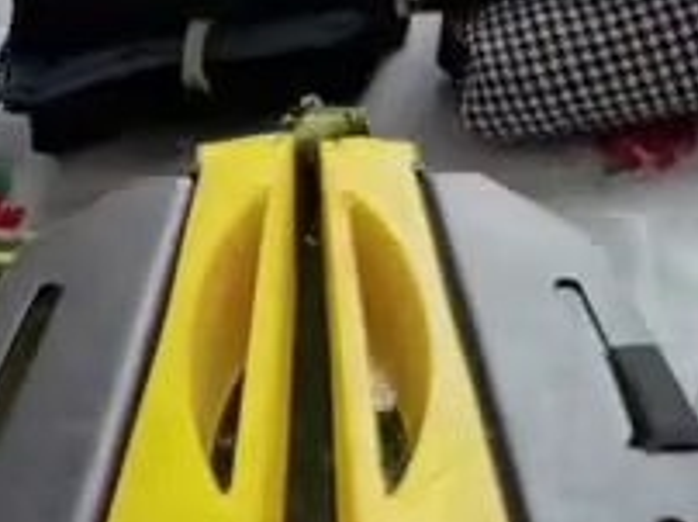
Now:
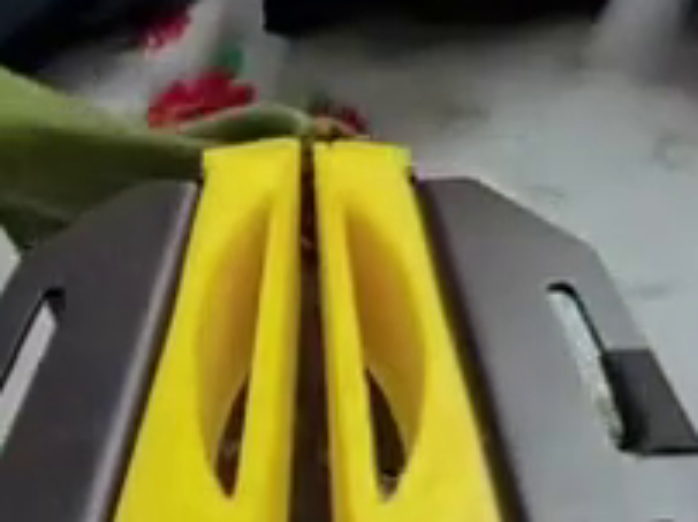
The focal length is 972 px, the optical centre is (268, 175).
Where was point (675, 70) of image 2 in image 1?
[434, 146]
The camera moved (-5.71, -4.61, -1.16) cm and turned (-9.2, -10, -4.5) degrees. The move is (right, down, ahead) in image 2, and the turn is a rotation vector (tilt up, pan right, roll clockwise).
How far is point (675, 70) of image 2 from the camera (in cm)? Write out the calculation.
In image 1: (434, 146)
Lens distortion: too large to triangulate
Depth by eye ~ 76.2 cm
